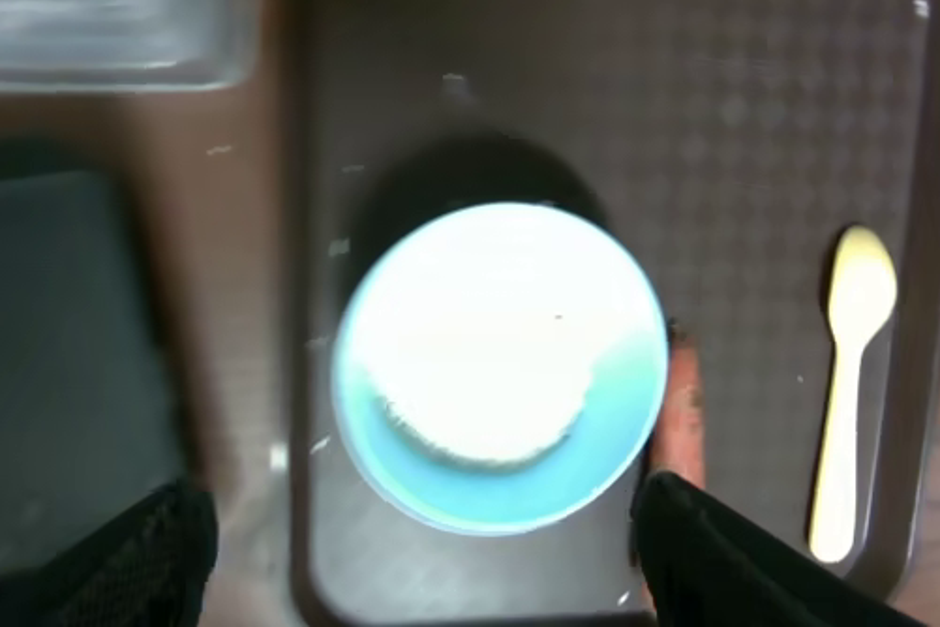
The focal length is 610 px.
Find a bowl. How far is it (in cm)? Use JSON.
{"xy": [515, 259], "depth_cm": 24.9}
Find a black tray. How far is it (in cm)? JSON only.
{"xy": [740, 83], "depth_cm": 26.7}
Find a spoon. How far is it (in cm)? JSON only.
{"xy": [864, 273], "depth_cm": 27.7}
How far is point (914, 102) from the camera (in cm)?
27.9
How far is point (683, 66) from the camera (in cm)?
26.3
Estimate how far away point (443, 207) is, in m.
0.26
